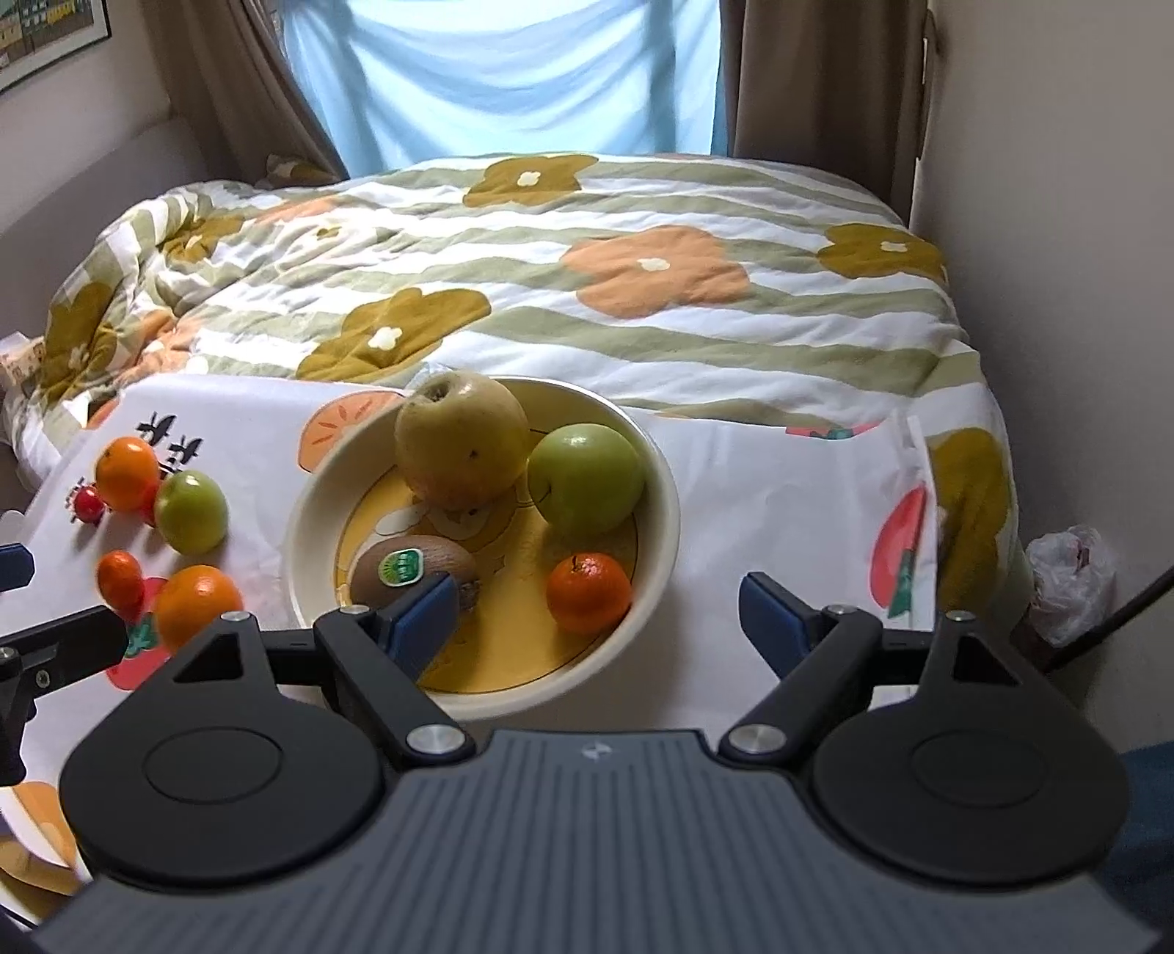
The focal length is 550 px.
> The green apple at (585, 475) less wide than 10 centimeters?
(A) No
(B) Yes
(B)
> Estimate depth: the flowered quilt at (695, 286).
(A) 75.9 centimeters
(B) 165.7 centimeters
(A)
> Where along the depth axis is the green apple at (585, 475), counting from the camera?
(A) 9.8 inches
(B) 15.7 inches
(A)
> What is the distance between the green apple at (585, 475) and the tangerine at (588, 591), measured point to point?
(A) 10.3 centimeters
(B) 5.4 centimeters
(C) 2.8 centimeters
(B)
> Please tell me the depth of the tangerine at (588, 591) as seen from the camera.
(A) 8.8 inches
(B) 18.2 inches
(A)
